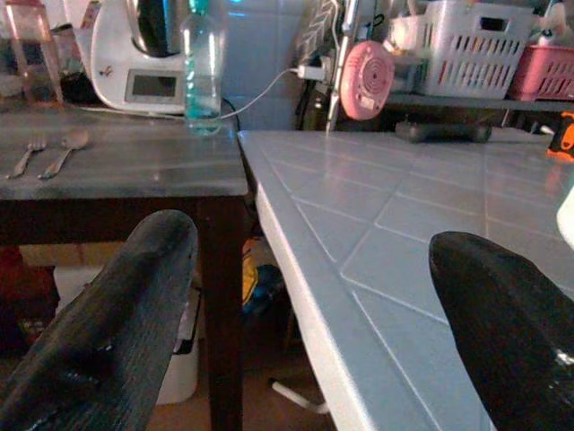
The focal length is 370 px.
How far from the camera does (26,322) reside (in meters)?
1.026

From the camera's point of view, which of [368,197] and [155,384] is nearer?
[155,384]

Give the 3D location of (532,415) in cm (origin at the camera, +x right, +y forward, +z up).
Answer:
(4.2, 6.3, -3.5)

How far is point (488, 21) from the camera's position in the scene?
0.749 meters

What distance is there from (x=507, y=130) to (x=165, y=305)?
0.920 metres

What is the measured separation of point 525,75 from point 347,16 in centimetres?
46.5

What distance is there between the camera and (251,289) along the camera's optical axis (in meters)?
0.826

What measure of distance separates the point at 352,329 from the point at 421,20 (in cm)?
79.2

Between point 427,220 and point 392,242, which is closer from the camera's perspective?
point 392,242

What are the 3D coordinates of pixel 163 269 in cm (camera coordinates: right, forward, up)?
(-2.6, 7.5, -1.2)

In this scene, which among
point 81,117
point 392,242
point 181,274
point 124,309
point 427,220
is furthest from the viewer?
point 81,117

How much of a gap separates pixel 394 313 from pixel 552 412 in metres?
0.188

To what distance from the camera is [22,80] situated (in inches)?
31.87

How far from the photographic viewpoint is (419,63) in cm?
78.7

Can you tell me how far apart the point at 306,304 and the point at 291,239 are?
0.276 feet

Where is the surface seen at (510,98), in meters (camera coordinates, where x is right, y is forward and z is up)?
(0.538, 0.879, 0.281)

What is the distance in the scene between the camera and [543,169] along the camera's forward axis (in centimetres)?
62.4

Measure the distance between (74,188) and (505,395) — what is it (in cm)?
46.5

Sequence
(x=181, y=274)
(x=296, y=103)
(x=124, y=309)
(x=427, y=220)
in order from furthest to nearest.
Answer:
(x=296, y=103), (x=427, y=220), (x=181, y=274), (x=124, y=309)

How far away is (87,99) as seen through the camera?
890mm

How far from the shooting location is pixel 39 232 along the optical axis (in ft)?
1.488

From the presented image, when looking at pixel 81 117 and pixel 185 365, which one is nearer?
pixel 81 117

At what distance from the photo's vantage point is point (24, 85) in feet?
2.673
